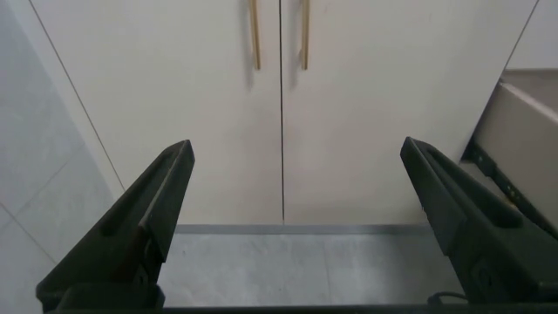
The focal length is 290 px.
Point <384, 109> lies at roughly 53.7 cm from the camera.
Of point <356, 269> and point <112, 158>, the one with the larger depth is point <356, 269>.
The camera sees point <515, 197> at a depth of 47.1 cm.
